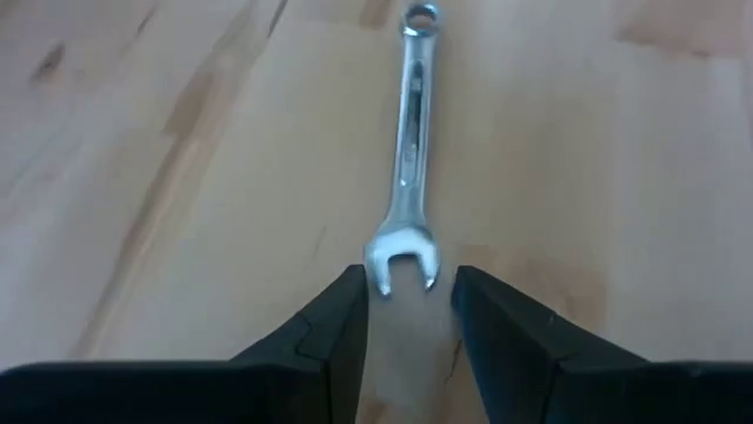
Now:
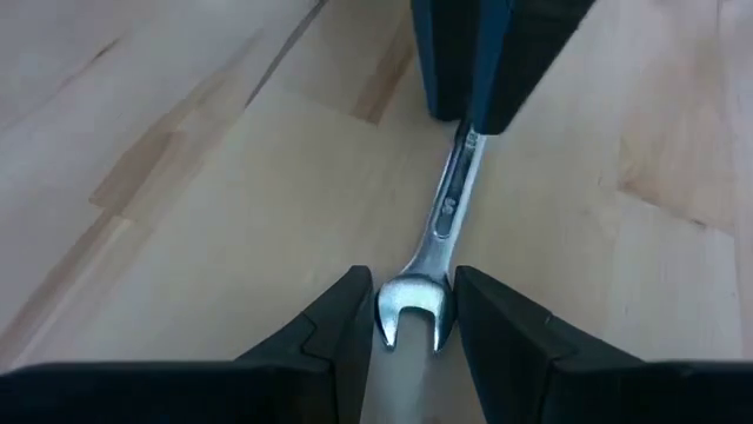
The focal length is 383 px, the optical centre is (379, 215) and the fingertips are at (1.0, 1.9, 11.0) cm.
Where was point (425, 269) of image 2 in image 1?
[404, 216]
